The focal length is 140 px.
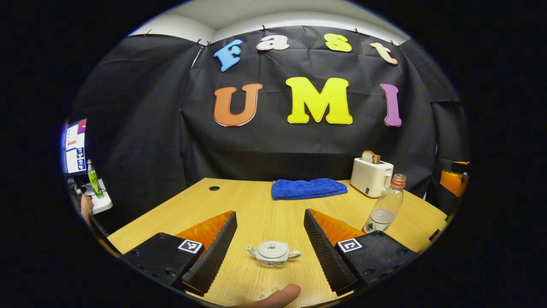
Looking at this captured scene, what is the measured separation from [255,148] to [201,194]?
1.198 ft

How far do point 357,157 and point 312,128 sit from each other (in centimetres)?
29.2

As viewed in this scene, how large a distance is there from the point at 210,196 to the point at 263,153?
345 millimetres

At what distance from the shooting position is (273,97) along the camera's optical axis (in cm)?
65.8

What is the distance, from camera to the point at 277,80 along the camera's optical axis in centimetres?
64.7

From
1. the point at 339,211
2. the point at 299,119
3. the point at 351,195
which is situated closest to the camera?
the point at 339,211

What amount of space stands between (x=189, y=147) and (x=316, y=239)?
0.88 metres

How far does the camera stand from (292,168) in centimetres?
67.2

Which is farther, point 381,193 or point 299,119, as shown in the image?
point 299,119

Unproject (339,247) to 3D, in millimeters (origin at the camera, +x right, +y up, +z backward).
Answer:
(41, -62, -58)

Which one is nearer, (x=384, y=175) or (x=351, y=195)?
(x=384, y=175)

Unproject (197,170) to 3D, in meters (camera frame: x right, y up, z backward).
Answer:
(-0.475, -0.096, -0.774)

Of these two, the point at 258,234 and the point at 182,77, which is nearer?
the point at 258,234

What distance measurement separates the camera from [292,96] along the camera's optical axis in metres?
0.64

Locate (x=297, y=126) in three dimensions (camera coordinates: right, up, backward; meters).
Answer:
(0.122, 0.171, -0.646)

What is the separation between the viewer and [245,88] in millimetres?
682

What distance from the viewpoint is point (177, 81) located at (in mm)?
642

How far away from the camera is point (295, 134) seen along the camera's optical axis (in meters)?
0.65

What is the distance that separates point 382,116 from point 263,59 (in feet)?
2.62

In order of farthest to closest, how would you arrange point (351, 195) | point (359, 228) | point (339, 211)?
point (351, 195) → point (339, 211) → point (359, 228)

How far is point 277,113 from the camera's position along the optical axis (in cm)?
66.0

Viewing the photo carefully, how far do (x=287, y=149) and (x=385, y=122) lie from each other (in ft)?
1.92

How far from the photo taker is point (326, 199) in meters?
0.48
